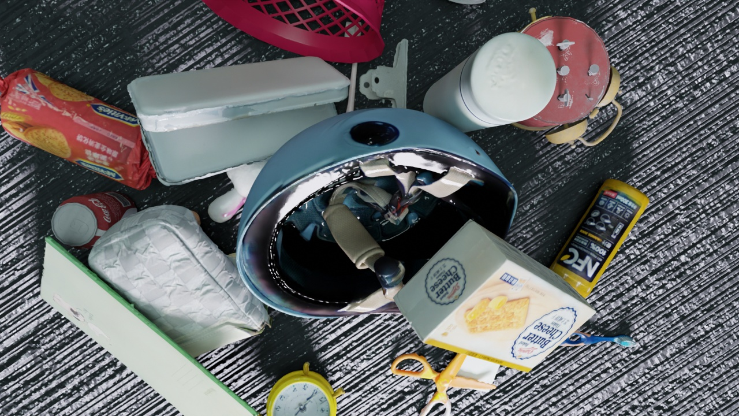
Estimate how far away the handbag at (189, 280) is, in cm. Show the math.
Edge pixels: (121, 219), (241, 340)
Actual span ≈ 17.7 cm
Apparent span = √((241 - 121)² + (340 - 219)²) = 170 px
Focal length ≈ 530 px
Distance from the camera = focal length × actual span / apparent span = 530 × 17.7 / 170 = 55.2 cm
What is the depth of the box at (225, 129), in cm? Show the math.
Edge pixels: (142, 137), (348, 78)
Actual span ≈ 22.4 cm
Apparent span = √((348 - 142)² + (137 - 78)²) = 214 px
Distance from the camera = focal length × actual span / apparent span = 530 × 22.4 / 214 = 55.5 cm
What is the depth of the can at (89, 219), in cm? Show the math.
Edge pixels: (60, 242), (122, 194)
Actual span ≈ 8.2 cm
Apparent span = √((122 - 60)² + (242 - 194)²) = 78 px
Distance from the camera = focal length × actual span / apparent span = 530 × 8.2 / 78 = 55.7 cm
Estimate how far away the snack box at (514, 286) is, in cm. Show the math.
Edge pixels: (436, 251), (544, 358)
Actual span ≈ 14.8 cm
Apparent span = √((544 - 436)² + (358 - 251)²) = 152 px
Distance from the camera = focal length × actual span / apparent span = 530 × 14.8 / 152 = 51.6 cm
